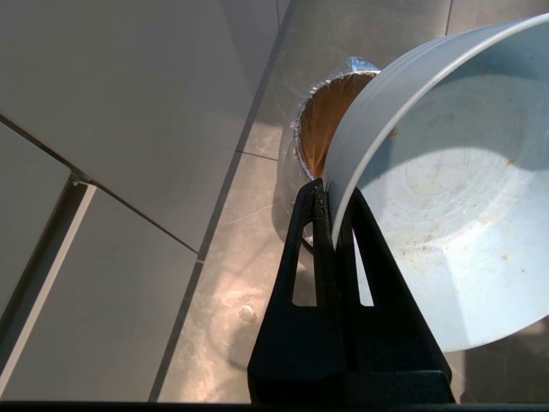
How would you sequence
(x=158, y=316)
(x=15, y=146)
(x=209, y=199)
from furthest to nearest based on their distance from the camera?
(x=209, y=199) → (x=158, y=316) → (x=15, y=146)

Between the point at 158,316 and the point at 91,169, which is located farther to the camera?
the point at 158,316

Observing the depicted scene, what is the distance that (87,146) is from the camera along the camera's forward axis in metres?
0.307

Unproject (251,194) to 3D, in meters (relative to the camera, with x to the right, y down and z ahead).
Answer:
(-0.045, -0.023, 0.758)

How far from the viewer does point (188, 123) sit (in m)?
0.473

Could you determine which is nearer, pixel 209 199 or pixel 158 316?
pixel 158 316

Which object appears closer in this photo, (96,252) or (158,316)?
(96,252)

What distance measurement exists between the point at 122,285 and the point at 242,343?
1.044 ft

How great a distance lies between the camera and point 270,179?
0.766 m

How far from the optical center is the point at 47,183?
0.276 m

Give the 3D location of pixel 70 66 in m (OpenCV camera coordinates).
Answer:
(-0.144, -0.098, 0.271)

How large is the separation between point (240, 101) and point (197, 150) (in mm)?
170

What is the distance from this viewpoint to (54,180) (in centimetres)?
28.2

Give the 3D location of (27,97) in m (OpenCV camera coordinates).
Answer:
(-0.156, -0.068, 0.244)

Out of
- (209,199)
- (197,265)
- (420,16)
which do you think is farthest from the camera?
(420,16)

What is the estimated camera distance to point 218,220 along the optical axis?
751mm

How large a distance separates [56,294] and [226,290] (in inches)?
15.95

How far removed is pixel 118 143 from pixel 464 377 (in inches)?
25.64

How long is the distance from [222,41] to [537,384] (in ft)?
2.466

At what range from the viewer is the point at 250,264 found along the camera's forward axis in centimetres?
71.2

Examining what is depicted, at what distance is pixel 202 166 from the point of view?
0.551 meters

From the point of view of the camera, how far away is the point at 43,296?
300 mm

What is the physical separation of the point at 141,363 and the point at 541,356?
663 millimetres
